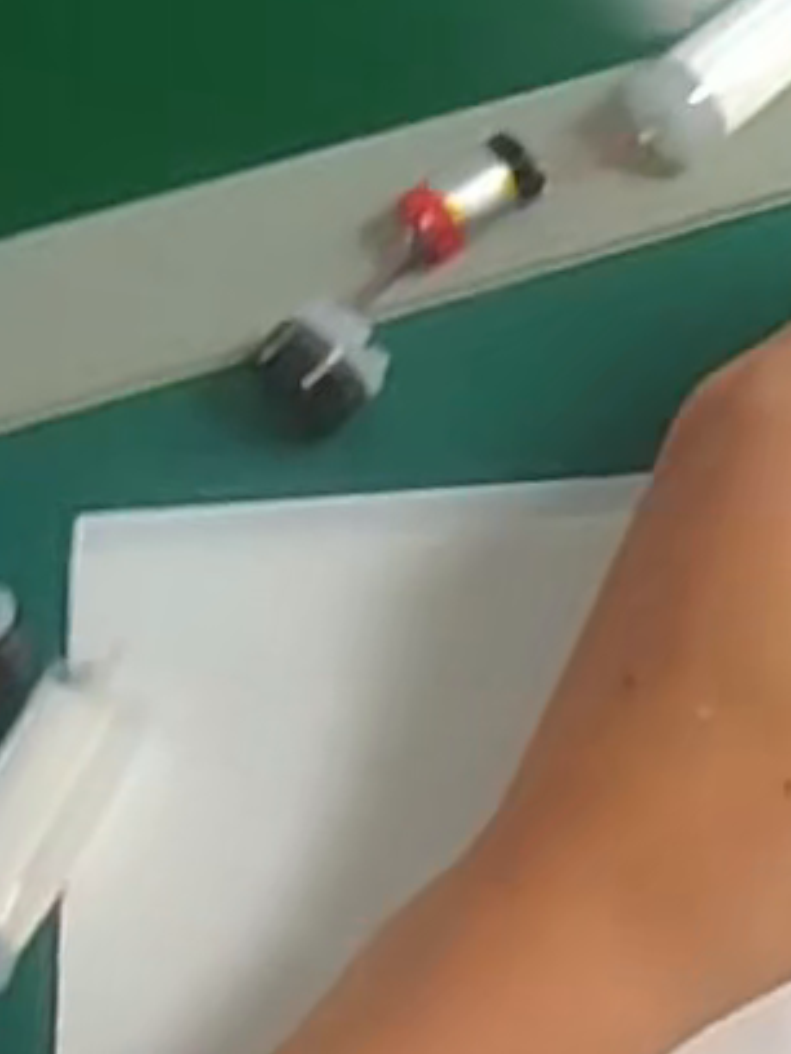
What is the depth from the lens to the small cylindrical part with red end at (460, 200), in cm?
34.3
